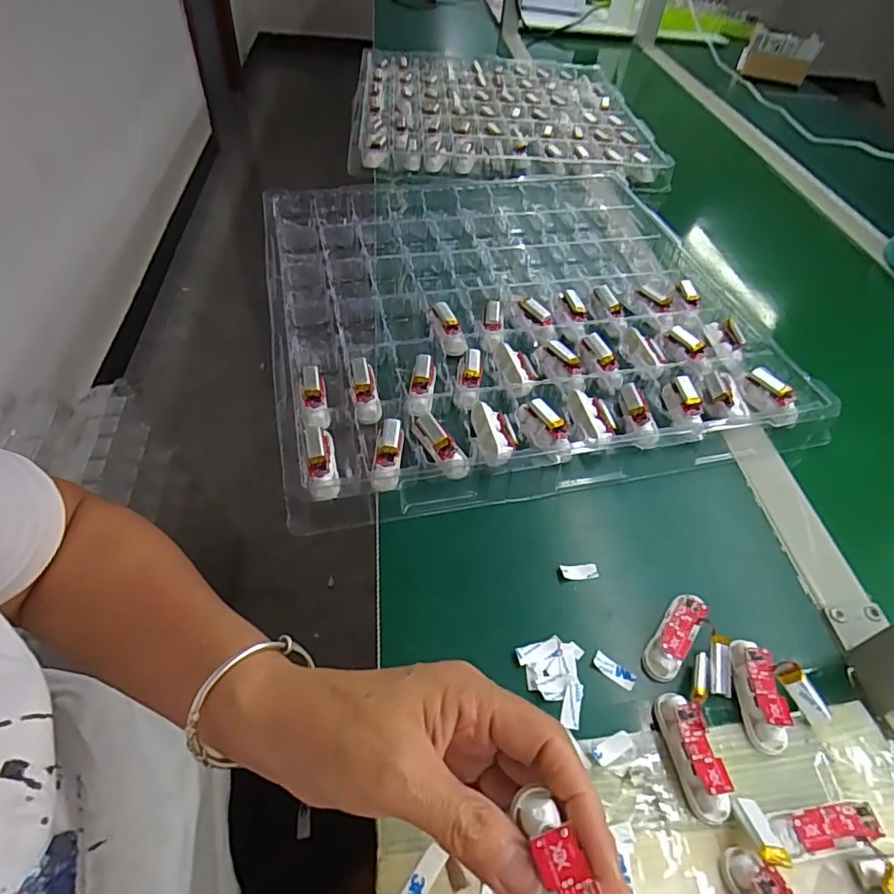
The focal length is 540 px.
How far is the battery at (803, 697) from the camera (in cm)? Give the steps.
Opposite edges: (782, 661), (825, 723)
Actual size ≈ 4.4 cm
Size in the image = √((825 - 782)² + (723 - 661)²) = 75 px
Depth = focal length · actual size / size in the image = 540 · 4.4 / 75 = 31.7 cm
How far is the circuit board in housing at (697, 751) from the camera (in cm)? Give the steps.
Opposite edges: (669, 693), (721, 824)
Actual size ≈ 7.8 cm
Size in the image = √((721 - 669)² + (824 - 693)²) = 141 px
Depth = focal length · actual size / size in the image = 540 · 7.8 / 141 = 29.9 cm
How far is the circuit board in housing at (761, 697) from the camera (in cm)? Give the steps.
Opposite edges: (745, 640), (776, 755)
Actual size ≈ 7.1 cm
Size in the image = √((776 - 745)² + (755 - 640)²) = 119 px
Depth = focal length · actual size / size in the image = 540 · 7.1 / 119 = 32.2 cm
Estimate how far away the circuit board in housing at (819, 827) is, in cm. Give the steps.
Opposite edges: (777, 837), (880, 821)
Actual size ≈ 5.3 cm
Size in the image = √((880 - 777)² + (837 - 821)²) = 104 px
Depth = focal length · actual size / size in the image = 540 · 5.3 / 104 = 27.5 cm
